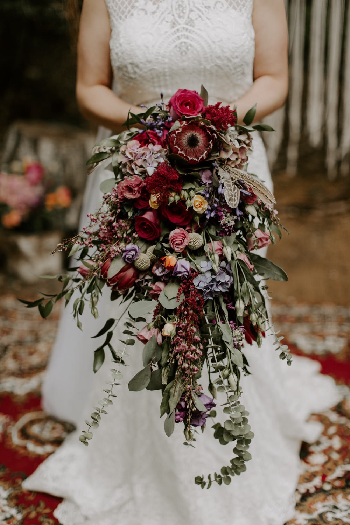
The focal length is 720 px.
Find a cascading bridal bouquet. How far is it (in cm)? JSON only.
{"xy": [182, 263], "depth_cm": 128.4}
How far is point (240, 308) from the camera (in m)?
1.30
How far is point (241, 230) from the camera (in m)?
1.39
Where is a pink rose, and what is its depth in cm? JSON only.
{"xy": [186, 104], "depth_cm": 135.0}
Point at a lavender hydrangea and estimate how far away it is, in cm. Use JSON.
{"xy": [140, 157], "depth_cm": 134.9}
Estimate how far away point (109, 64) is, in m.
1.71
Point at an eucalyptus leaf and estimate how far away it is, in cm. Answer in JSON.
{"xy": [268, 268], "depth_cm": 141.8}
